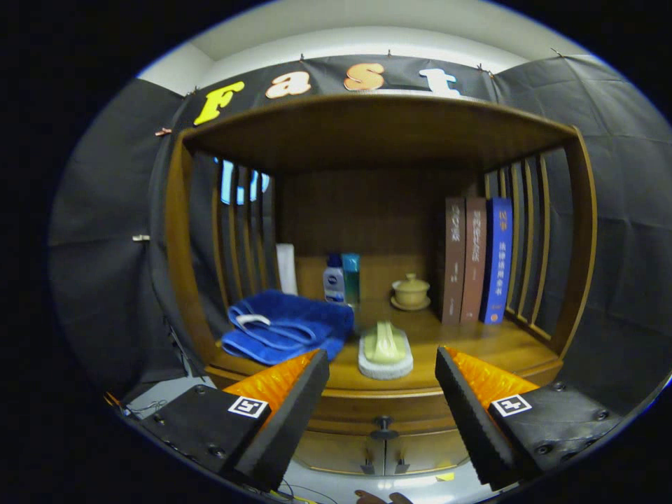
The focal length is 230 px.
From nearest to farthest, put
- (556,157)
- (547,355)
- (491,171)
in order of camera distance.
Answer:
(547,355), (491,171), (556,157)

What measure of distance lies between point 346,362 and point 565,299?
335 mm

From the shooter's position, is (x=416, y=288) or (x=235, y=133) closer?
(x=235, y=133)

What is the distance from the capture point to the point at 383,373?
240 mm

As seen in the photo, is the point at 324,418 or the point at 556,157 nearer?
the point at 324,418

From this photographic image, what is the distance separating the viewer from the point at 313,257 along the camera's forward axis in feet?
1.918

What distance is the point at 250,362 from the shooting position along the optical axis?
28.9cm

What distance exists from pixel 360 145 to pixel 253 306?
351 mm

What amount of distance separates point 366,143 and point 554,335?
46.0 centimetres

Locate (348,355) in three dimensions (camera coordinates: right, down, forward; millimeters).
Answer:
(13, 175, 309)

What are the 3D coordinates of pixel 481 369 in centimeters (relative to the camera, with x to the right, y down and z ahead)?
(7.2, 7.1, 8.5)

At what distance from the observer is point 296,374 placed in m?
0.108

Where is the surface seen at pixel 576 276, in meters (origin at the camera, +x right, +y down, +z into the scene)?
(0.306, 0.032, 0.170)

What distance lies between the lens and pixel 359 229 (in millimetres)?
551

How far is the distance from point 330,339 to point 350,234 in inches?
12.16

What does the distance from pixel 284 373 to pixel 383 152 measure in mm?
414

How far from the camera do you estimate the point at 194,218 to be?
3.184ft

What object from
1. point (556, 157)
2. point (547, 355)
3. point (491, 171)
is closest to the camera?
point (547, 355)

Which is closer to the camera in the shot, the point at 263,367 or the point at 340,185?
the point at 263,367

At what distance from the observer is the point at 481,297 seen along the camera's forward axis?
0.359 m

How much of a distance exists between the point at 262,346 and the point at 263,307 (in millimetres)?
87

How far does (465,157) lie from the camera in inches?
14.14

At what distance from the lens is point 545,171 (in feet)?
0.765
